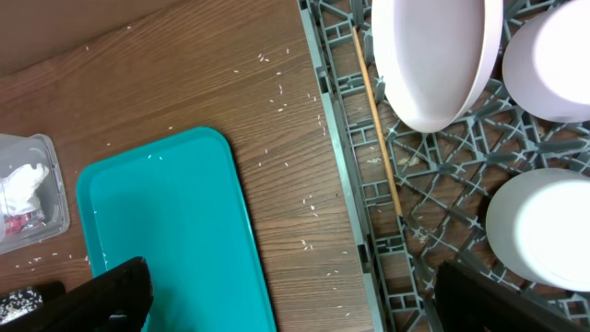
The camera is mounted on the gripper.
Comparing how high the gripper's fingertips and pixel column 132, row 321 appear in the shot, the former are higher.
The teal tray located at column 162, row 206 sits 17.4 inches from the gripper's fingertips.
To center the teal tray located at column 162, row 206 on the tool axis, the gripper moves 8.3 inches to the left and 7.4 inches down.
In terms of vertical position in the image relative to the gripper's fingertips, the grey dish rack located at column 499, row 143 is further up.
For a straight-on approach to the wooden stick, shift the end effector 3.1 inches to the right and 2.6 inches up.
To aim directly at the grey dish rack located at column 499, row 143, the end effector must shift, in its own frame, down.
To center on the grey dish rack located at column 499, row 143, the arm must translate right.
